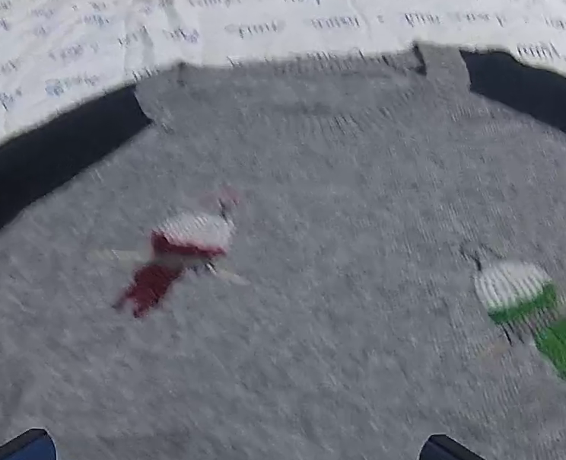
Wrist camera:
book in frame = no
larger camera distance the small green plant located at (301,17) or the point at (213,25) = not visible
